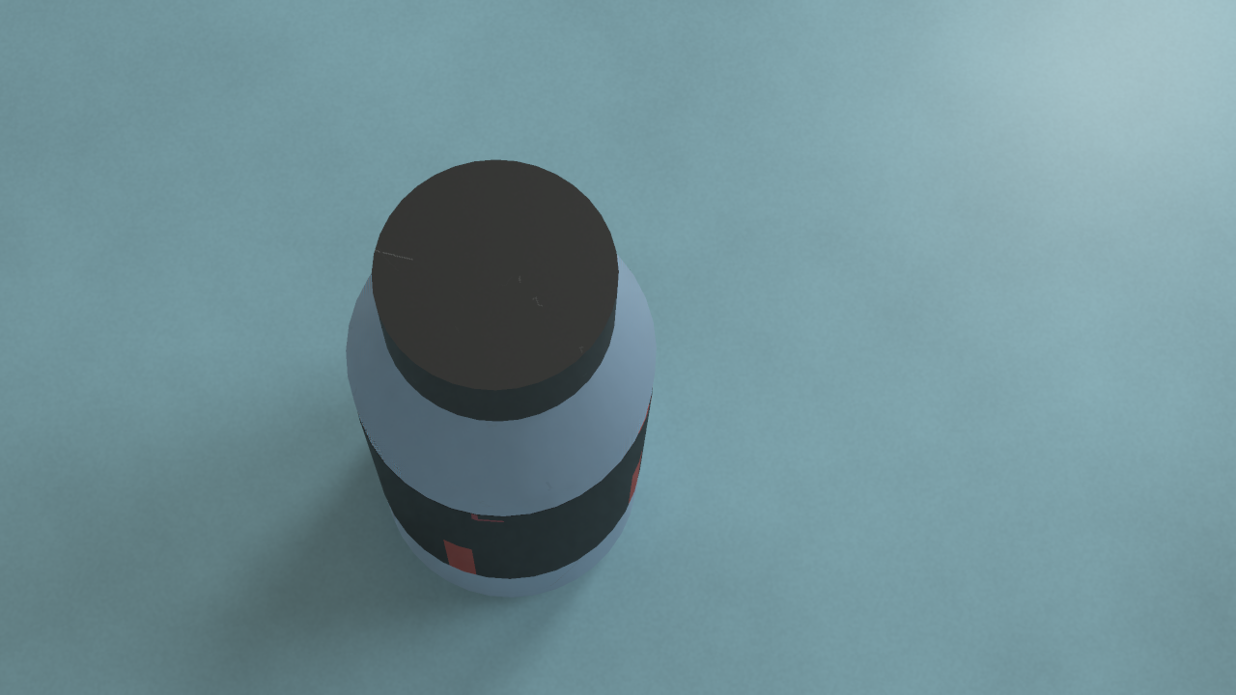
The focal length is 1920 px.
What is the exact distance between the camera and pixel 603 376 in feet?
0.81

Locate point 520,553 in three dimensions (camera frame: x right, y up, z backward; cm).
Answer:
(-1.4, -3.1, -28.4)

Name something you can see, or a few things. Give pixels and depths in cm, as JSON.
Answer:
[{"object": "bottle", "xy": [503, 377], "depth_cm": 22.9}]

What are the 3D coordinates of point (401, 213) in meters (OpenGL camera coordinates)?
(-0.027, 0.016, -0.235)

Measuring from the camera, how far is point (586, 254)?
23.4 cm

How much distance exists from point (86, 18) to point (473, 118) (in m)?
0.07

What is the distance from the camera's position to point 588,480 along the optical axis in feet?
0.85

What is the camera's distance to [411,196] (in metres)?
0.24

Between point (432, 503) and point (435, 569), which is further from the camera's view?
point (435, 569)

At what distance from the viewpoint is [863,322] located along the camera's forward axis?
332mm

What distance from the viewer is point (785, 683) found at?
0.31 meters

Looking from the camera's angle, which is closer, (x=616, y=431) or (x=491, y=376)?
(x=491, y=376)

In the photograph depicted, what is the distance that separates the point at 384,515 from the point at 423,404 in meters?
0.08

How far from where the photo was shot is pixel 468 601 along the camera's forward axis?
1.032 feet

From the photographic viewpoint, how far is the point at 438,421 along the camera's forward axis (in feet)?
0.80

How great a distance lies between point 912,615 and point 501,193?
119 millimetres

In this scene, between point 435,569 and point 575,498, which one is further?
point 435,569

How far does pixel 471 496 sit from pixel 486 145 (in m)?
0.10
